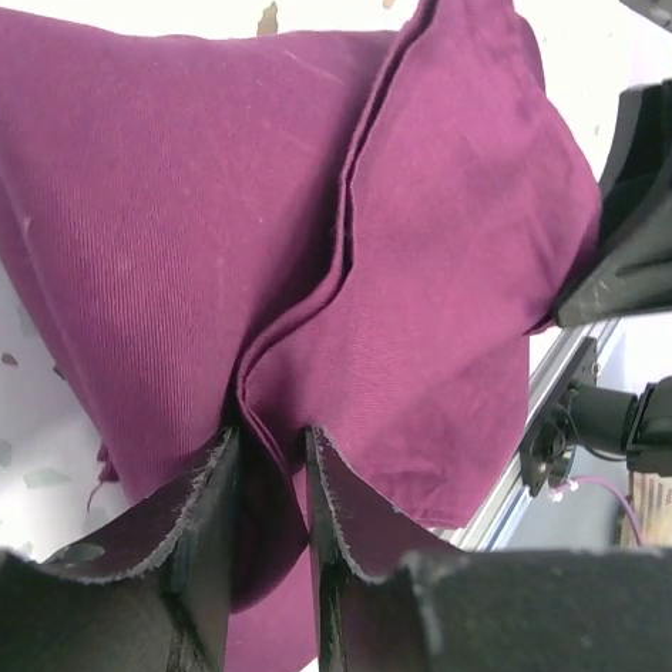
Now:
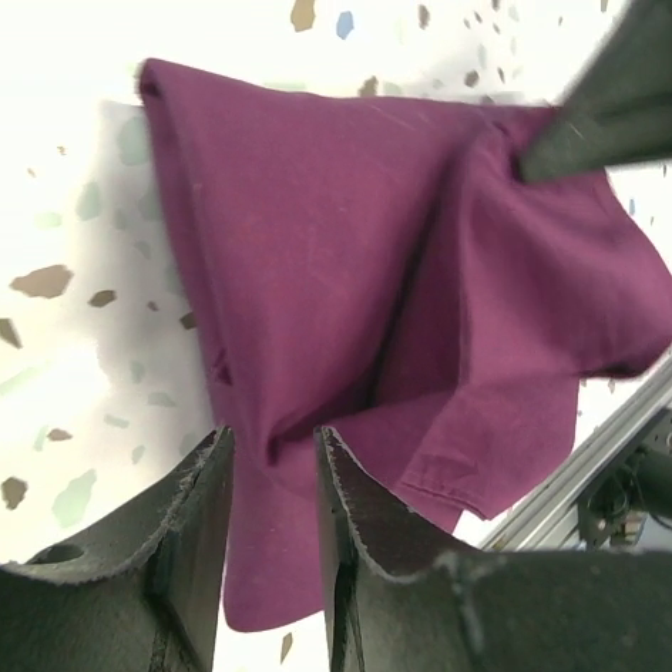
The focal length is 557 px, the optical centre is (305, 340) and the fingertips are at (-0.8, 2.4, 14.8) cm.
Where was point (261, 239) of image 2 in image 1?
[142, 295]
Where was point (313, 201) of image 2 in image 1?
[217, 215]
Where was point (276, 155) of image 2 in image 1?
[152, 153]
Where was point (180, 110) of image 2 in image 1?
out of view
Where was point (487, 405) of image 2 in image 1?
[445, 393]
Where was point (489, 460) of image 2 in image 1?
[455, 459]
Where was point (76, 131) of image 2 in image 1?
out of view
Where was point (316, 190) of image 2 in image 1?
[219, 197]
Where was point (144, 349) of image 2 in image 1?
[7, 420]
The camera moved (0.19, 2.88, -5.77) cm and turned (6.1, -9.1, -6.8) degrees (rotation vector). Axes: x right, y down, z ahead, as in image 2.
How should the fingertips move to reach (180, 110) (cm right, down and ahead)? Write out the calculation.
In image 1: out of view, so can't triangulate
Depth by eye ≈ 17.5 cm
Right of the camera = (x - centre x) * depth / focal length = (180 - 305) * 17.5 / 557 = -3.9 cm
Down from the camera = (y - centre y) * depth / focal length = (110 - 340) * 17.5 / 557 = -7.2 cm
Offset = (right, down, depth) - fingertips = (-3.9, -7.2, 17.5) - (-0.8, 2.4, 14.8) = (-3.1, -9.6, 2.7) cm
Between the fingers? no
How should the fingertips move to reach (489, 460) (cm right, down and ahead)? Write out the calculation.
In image 1: (455, 459)
Lens distortion: small
Without the rotation = (455, 459) rotated by (-6.1, 9.1, 6.8) degrees = (541, 556)
Shift in y = 556 - 460 = 96 px
Pixels from centre = 556 - 340 = 216 px
Depth = (focal length * move down - pixels from centre * move ahead) / shift = (557 * 2.88 - 216 * (-5.77)) / 96 = (1604.16 - (-1246.32)) / 96 = 2850.48 / 96 = 29.7 cm
Right of the camera = (x - centre x) * depth / focal length = (489 - 305) * 29.7 / 557 = 9.8 cm
Down from the camera = (y - centre y) * depth / focal length = (460 - 340) * 29.7 / 557 = 6.4 cm
Offset = (right, down, depth) - fingertips = (9.8, 6.4, 29.7) - (-0.8, 2.4, 14.8) = (10.6, 4.0, 14.9) cm
Between the fingers? no
